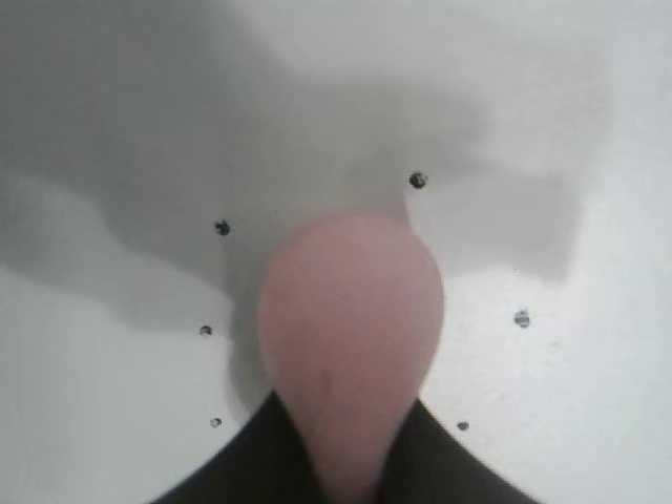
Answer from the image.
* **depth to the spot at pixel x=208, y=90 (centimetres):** 12
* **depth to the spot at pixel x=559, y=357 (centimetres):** 14
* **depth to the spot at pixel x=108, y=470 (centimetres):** 16
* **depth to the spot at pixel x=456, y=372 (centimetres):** 14
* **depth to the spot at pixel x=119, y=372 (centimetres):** 15
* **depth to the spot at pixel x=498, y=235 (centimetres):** 13
